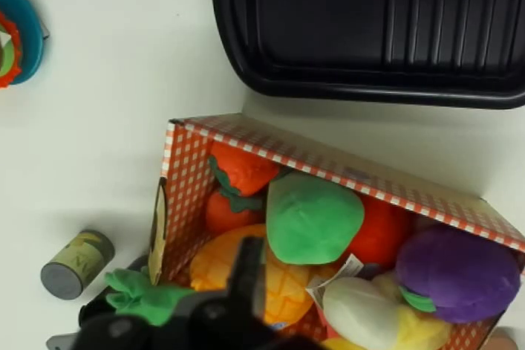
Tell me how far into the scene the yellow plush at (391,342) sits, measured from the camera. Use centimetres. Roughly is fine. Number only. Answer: 39
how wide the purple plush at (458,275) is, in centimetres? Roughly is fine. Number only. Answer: 8
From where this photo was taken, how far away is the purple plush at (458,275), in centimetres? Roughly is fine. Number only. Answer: 36
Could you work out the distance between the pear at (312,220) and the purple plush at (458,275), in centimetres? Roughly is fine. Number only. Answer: 10
